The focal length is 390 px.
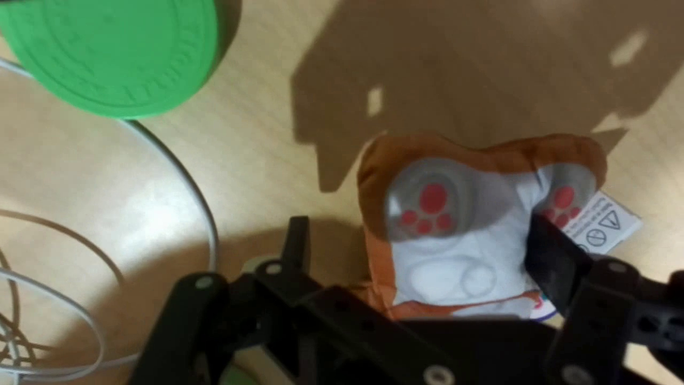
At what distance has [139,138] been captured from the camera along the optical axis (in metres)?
0.168

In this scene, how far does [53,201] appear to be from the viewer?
0.569 ft

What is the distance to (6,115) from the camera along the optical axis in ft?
0.520

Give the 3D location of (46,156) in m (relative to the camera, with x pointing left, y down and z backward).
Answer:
(0.126, -0.016, -0.166)

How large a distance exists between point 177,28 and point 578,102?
17.5 cm

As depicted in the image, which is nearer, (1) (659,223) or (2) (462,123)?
(2) (462,123)

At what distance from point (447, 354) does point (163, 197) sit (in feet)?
0.486

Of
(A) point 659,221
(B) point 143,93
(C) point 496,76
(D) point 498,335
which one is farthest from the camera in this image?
(A) point 659,221

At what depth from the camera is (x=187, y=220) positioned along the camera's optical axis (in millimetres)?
184

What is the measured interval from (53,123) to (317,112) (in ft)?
0.356

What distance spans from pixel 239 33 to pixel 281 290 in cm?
10.6

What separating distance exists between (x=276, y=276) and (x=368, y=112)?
9.1 cm

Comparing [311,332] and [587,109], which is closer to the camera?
[311,332]

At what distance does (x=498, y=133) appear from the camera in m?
0.184

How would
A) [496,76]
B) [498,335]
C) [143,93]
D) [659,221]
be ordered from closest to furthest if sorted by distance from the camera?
[498,335] < [143,93] < [496,76] < [659,221]

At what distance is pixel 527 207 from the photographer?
14.2cm

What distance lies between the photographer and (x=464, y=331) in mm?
92

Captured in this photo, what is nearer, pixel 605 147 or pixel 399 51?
pixel 399 51

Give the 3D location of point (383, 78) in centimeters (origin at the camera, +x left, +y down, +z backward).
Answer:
(-1.7, -5.0, -16.9)

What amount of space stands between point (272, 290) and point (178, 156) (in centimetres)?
9.6

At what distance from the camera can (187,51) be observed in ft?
0.474

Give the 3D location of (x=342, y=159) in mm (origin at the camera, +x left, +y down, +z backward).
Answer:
(1, -16, -181)

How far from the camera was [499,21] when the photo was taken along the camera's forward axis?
0.539ft
